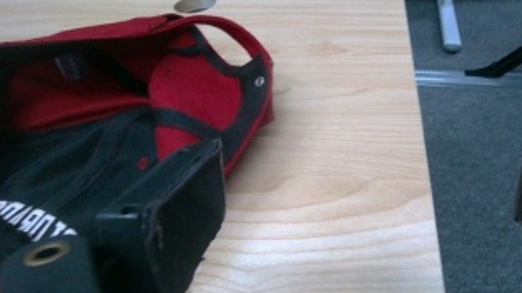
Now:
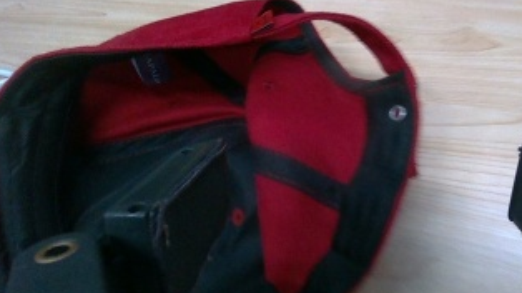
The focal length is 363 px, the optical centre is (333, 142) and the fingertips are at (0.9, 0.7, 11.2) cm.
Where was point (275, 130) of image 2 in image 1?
[171, 99]
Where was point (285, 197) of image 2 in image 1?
[179, 144]
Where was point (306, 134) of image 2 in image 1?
[197, 103]
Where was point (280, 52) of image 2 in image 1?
[177, 54]
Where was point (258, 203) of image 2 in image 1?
[157, 147]
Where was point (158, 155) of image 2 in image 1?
[77, 136]
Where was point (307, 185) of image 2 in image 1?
[197, 134]
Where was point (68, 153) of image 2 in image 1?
out of view
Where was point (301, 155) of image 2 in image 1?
[191, 114]
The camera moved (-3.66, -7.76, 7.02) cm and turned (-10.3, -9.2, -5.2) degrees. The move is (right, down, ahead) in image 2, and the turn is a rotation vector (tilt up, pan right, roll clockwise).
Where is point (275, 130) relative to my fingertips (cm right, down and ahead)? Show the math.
In image 1: (171, 99)
Lens distortion: small
Without the rotation = (171, 99) rotated by (10.3, 9.2, 5.2) degrees = (239, 23)
Parallax in y = 23 - 130 = -107 px
Pixels from centre = 23 - 142 = -119 px
Depth = (focal length * move down - pixels from centre * move ahead) / parallax = (363 * (-7.76) - (-119) * 7.02) / (-107) = (-2816.88 - (-835.38)) / (-107) = -1981.5 / (-107) = 18.5 cm
Right of the camera = (x - centre x) * depth / focal length = (275 - 333) * 18.5 / 363 = -3.0 cm
Down from the camera = (y - centre y) * depth / focal length = (130 - 142) * 18.5 / 363 = -0.6 cm
Offset = (right, down, depth) - fingertips = (-3.0, -0.6, 18.5) - (0.9, 0.7, 11.2) = (-3.9, -1.3, 7.3) cm
Would the fingertips close on that exact spot? no
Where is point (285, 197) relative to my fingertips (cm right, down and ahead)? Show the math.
In image 1: (179, 144)
Lens distortion: small
Without the rotation = (179, 144) rotated by (10.3, 9.2, 5.2) degrees = (245, 69)
Parallax in y = 69 - 197 = -128 px
Pixels from centre = 69 - 142 = -73 px
Depth = (focal length * move down - pixels from centre * move ahead) / parallax = (363 * (-7.76) - (-73) * 7.02) / (-128) = (-2816.88 - (-512.46)) / (-128) = -2304.42 / (-128) = 18.0 cm
Right of the camera = (x - centre x) * depth / focal length = (285 - 333) * 18.0 / 363 = -2.4 cm
Down from the camera = (y - centre y) * depth / focal length = (197 - 142) * 18.0 / 363 = 2.7 cm
Offset = (right, down, depth) - fingertips = (-2.4, 2.7, 18.0) - (0.9, 0.7, 11.2) = (-3.3, 2.0, 6.8) cm
Would the fingertips close on that exact spot? no
